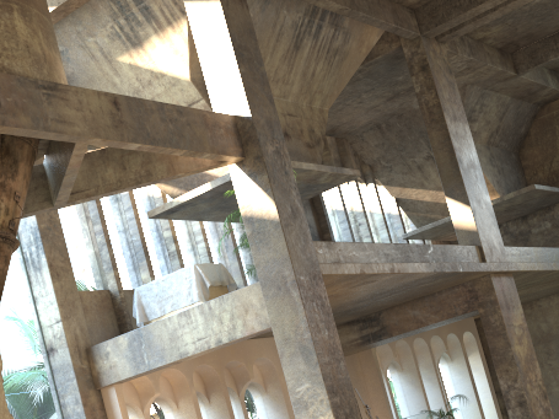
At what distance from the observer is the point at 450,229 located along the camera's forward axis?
1159 inches

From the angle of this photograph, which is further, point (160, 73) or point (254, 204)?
point (160, 73)

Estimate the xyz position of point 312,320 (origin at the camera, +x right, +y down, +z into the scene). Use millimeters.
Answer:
(465, 1550, 15148)

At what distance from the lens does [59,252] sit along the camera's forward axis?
18.2 meters

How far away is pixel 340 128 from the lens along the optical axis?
2714 cm

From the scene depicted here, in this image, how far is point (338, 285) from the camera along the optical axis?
17.3m

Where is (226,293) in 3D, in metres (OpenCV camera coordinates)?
(-0.88, 1.39, 17.93)

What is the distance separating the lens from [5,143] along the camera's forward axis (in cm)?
1290

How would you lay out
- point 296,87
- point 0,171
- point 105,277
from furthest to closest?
1. point 296,87
2. point 105,277
3. point 0,171

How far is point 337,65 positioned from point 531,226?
1107 centimetres

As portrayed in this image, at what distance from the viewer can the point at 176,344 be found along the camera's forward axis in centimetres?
1679

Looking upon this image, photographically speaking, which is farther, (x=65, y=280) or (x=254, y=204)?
(x=65, y=280)

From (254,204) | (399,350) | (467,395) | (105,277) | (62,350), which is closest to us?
(254,204)

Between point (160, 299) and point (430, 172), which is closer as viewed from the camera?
point (160, 299)

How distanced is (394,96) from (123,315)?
9898 millimetres

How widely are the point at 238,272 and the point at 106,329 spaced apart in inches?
170

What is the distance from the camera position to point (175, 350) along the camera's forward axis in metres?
16.8

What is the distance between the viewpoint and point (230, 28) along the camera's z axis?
52.6 feet

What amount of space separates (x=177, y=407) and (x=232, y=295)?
159 inches

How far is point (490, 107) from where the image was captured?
2814 centimetres

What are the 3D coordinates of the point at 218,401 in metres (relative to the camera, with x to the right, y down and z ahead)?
(-1.15, 3.59, 20.05)

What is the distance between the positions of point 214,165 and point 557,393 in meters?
17.5

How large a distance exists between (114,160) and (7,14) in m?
3.32
